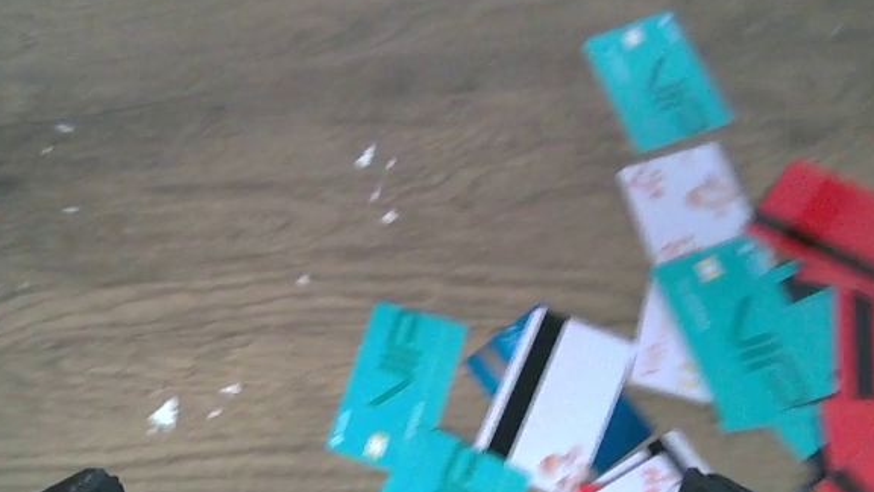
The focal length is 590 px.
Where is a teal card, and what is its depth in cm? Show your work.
Pixel: (410, 356)
Opposite edges: (372, 465), (424, 313)
Size in pixels = √((424 − 372)² + (465 − 313)²) = 161 px
Real size ≈ 8.6 cm
Depth = focal length × real size / size in pixels = 590 × 8.6 / 161 = 31.5 cm
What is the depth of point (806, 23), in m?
0.339
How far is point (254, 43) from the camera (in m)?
0.418
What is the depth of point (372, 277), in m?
0.343
